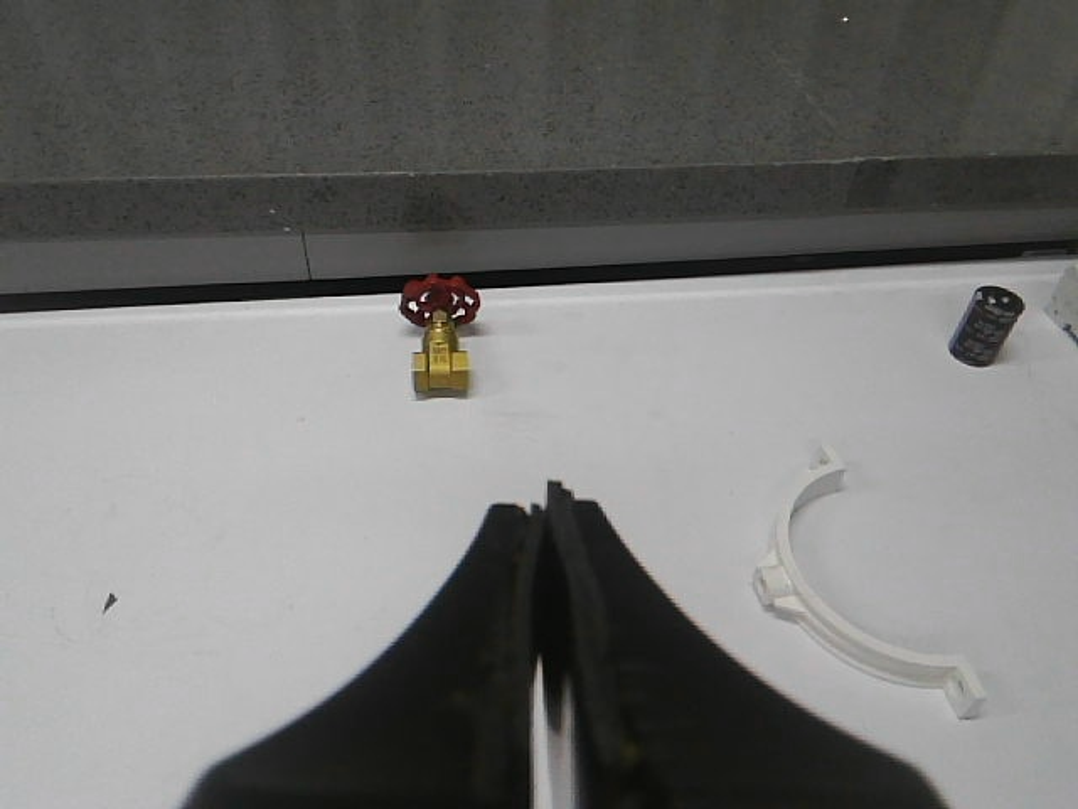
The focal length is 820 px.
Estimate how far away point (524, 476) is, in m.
0.466
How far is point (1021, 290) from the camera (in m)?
0.607
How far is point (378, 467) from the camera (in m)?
0.466
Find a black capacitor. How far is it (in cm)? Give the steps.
Position in the image: (994, 310)
Endpoints: (968, 362), (1004, 290)
Size in the image = √((1004 - 968)² + (362 - 290)²) = 80 px
Actual size ≈ 5.1 cm
Distance from the camera = focal length · actual size / size in the image = 820 · 5.1 / 80 = 52.3 cm
